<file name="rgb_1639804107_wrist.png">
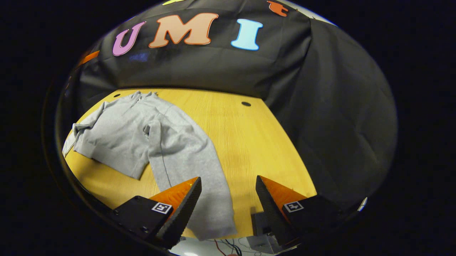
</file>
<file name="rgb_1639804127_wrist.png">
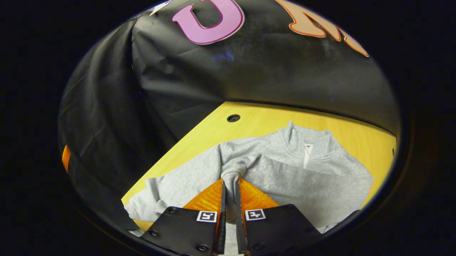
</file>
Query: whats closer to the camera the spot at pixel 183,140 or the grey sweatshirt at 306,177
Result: The grey sweatshirt at 306,177.
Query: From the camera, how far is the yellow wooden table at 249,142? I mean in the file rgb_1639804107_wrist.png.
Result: Approximately 0.367 meters.
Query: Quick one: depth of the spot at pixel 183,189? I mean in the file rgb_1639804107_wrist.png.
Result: Approximately 0.103 meters.
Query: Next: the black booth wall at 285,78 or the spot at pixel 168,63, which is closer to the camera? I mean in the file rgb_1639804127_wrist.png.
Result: The black booth wall at 285,78.
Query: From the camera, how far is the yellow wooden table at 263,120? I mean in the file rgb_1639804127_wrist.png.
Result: Approximately 0.395 meters.
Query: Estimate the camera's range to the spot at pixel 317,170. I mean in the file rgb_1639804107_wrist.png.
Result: Approximately 0.521 meters.
